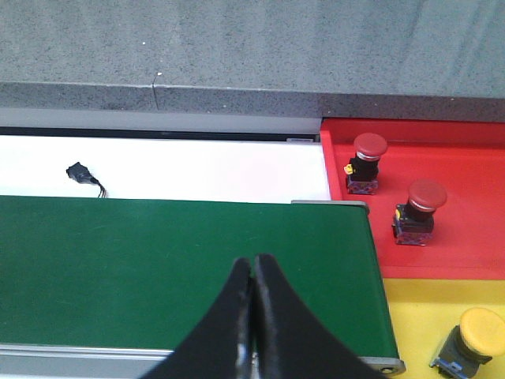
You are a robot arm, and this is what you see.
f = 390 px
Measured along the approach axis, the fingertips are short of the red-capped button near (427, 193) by 0.264 metres.
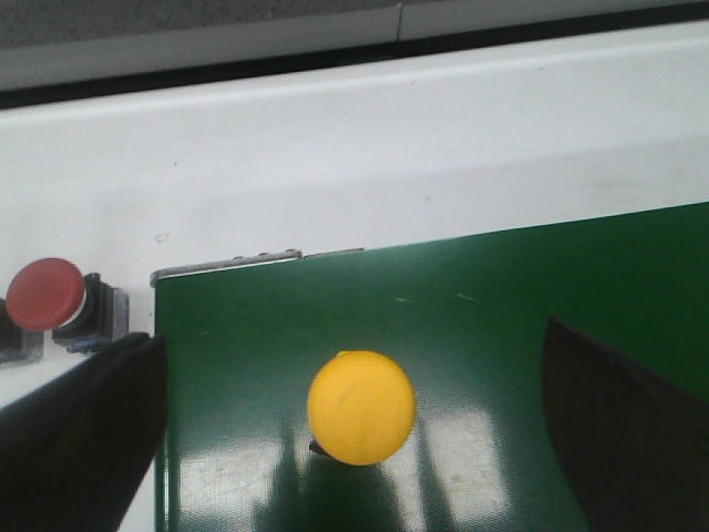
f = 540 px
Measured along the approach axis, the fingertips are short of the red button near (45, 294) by 0.153 metres.
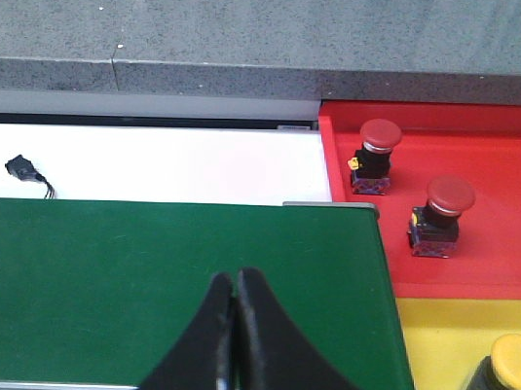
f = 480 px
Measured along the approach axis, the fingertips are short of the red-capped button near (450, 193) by 0.264 metres.
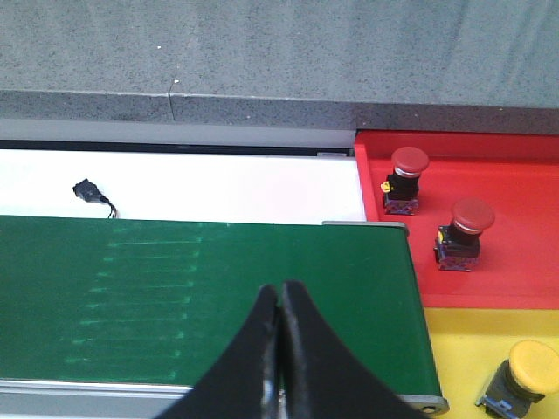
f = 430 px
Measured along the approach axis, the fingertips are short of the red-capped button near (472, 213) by 0.265 metres.
